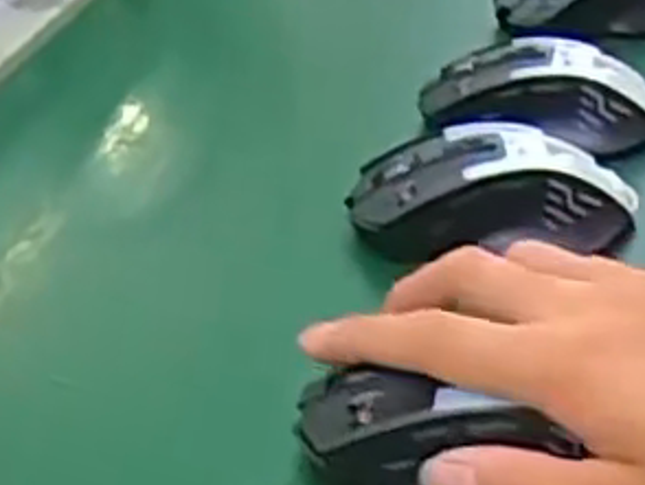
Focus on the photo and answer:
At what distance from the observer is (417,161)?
0.54 metres

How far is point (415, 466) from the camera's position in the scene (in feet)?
1.30

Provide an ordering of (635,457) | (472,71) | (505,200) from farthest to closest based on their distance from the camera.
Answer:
1. (472,71)
2. (505,200)
3. (635,457)

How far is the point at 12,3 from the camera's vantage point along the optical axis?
81.1 cm

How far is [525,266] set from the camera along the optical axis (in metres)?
0.41

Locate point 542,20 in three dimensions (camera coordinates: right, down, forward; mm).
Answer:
(121, -121, 713)

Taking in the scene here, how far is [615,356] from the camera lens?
0.37 metres

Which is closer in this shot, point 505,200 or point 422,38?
point 505,200

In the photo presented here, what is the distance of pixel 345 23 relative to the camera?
1226mm

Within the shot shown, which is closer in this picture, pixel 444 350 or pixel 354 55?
pixel 444 350

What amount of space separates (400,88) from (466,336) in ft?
2.88

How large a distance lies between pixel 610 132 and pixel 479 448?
9.99 inches

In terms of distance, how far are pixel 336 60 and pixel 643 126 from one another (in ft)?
2.13

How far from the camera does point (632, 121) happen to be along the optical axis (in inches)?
23.61

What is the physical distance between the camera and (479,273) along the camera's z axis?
421mm

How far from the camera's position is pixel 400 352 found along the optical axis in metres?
0.40

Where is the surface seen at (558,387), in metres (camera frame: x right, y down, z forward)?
(0.067, 0.041, 0.374)

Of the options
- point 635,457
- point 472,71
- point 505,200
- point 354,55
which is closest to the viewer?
point 635,457

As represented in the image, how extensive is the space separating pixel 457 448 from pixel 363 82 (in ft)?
2.88

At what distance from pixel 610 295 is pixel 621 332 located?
0.02 metres

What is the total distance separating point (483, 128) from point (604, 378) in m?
0.20

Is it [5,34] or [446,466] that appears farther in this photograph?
[5,34]

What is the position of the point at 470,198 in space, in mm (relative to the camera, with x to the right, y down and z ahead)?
(59, -17, 519)
